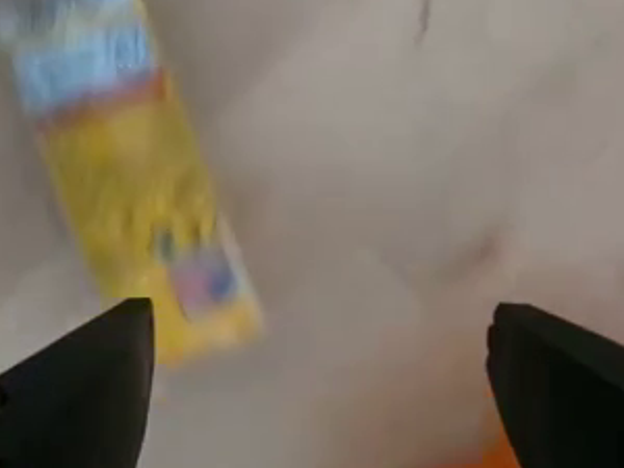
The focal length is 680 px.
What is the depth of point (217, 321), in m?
0.15
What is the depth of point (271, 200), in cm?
16.7
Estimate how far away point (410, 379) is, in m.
0.18
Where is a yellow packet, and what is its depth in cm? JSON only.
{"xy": [117, 144], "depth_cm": 14.0}
